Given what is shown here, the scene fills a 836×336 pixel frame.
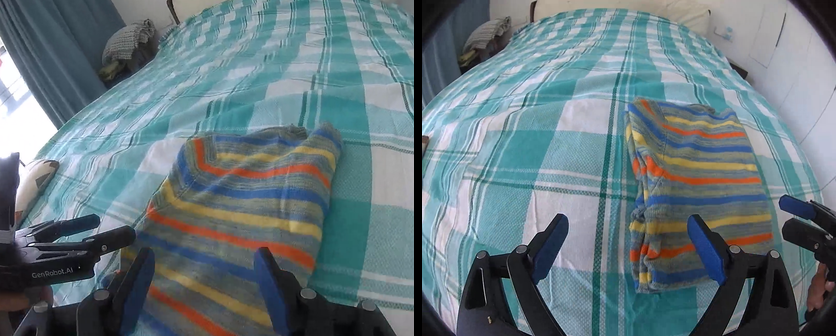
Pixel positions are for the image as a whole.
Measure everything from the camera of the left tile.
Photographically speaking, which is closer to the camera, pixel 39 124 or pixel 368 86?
pixel 368 86

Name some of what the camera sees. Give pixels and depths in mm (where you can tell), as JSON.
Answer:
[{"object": "folded striped garment", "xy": [235, 229], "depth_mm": 192}, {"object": "teal checked bedspread", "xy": [393, 200]}, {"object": "teal curtain", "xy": [58, 42], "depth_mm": 1421}]

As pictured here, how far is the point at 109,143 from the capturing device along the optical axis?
1.678 feet

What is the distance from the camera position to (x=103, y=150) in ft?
1.621

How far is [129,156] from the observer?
0.400 m

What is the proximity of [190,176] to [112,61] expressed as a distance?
2.308 m

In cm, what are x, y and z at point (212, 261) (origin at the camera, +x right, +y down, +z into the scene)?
(0.5, 8.2, 17.9)

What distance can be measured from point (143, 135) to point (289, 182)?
33.2 cm

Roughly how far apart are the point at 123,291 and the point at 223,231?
0.444ft

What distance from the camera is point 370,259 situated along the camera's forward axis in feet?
0.412

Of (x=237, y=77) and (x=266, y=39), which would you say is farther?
(x=266, y=39)

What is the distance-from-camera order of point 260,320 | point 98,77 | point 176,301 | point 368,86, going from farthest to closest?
1. point 98,77
2. point 368,86
3. point 176,301
4. point 260,320

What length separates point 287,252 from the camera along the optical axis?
0.494 ft

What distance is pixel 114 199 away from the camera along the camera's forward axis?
1.070 feet

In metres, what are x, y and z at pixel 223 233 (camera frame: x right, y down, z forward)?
(0.015, 0.060, 0.195)

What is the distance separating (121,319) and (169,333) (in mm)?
123

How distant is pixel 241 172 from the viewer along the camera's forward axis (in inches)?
9.63

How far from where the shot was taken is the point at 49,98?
1573mm
